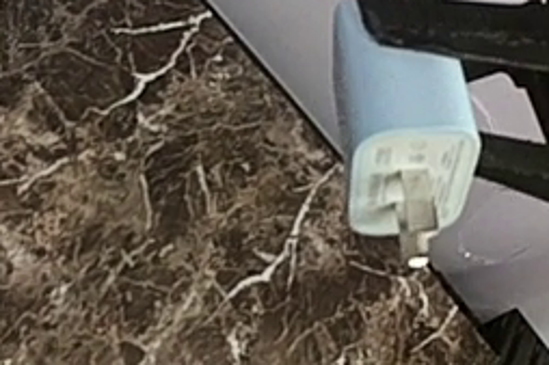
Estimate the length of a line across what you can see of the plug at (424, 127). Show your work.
Actual size ≈ 2.7 cm
Endpoints: (343, 137), (474, 122)
Size in the image = √((474 − 343)² + (137 − 122)²) = 132 px
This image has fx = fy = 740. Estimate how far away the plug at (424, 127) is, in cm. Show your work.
Depth = focal length × actual size / size in the image = 740 × 2.7 / 132 = 15.1 cm
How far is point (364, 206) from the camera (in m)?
0.162
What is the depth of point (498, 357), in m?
0.634
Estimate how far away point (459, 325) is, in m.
0.623
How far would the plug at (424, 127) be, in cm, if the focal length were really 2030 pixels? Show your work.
Depth = focal length × actual size / size in the image = 2030 × 2.7 / 132 = 41.5 cm
